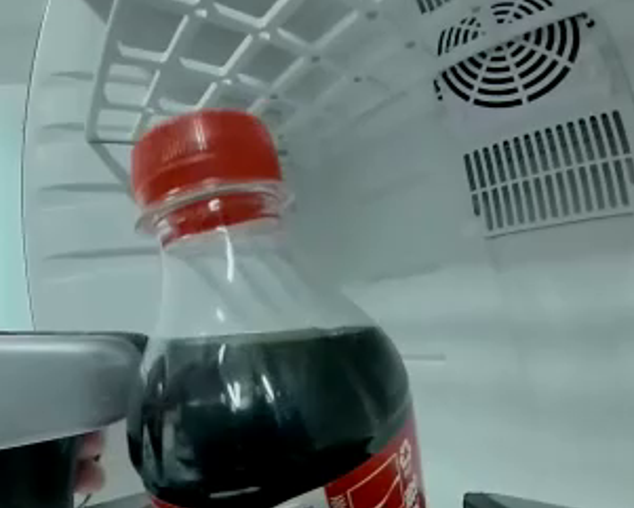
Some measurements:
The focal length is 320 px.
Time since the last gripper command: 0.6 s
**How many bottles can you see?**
Just one.

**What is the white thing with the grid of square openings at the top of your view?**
It is a white rack or shelf with an open lattice.

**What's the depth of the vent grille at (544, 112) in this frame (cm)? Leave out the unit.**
14.6

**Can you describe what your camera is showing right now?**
A plastic bottle of dark drink with a red cap is in front of a white fridge-like interior, with a white rack and slotted vents behind it.

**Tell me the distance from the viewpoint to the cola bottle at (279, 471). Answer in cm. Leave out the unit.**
4.3

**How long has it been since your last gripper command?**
It has been 0.6 seconds since my last gripper command.

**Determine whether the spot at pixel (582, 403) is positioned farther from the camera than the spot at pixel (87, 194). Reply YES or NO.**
NO

